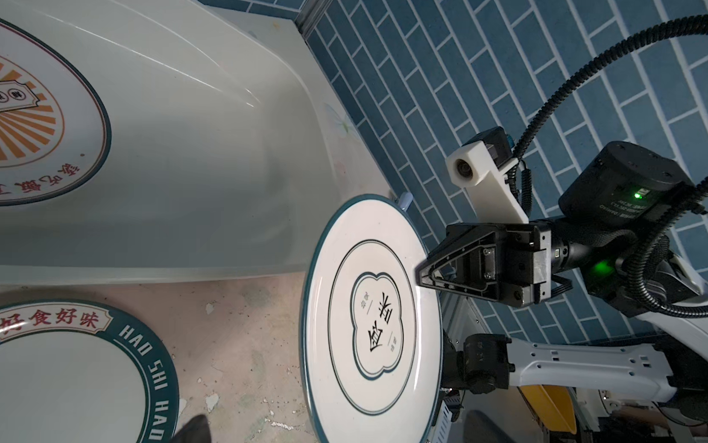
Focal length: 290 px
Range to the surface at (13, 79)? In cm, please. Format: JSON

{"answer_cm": 26.4}

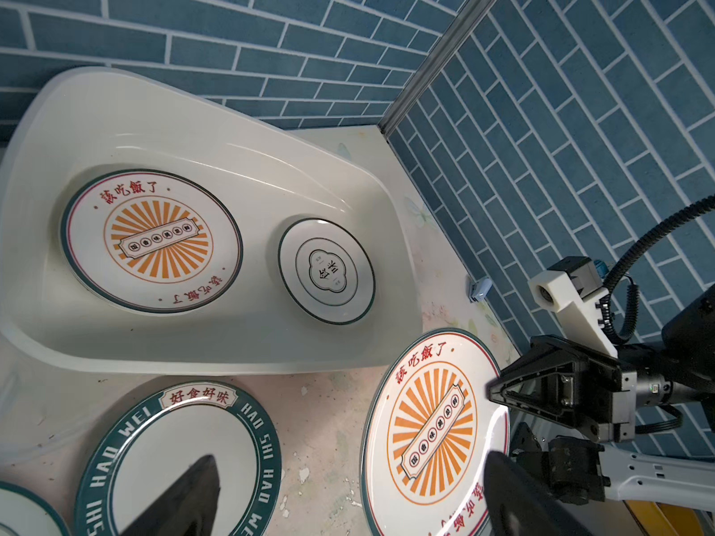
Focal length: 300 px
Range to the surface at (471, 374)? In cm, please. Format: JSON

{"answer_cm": 27.3}

